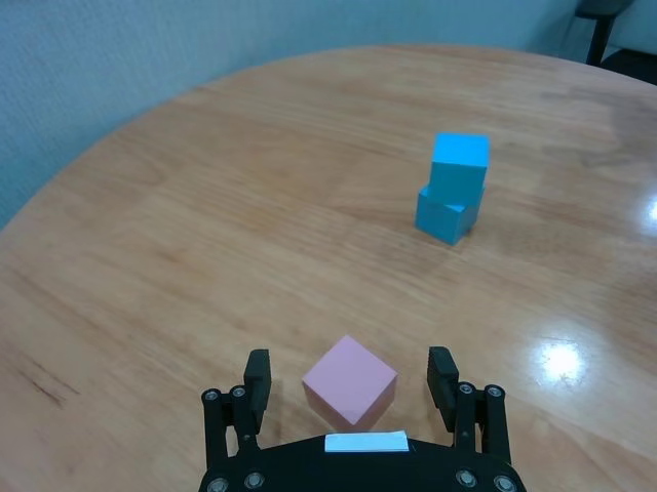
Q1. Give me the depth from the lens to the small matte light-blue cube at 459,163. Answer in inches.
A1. roughly 8.7in

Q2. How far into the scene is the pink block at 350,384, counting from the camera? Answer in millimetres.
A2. roughly 172mm

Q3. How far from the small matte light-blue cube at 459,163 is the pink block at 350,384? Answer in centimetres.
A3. roughly 13.2cm

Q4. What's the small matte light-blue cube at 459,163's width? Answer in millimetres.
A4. roughly 29mm

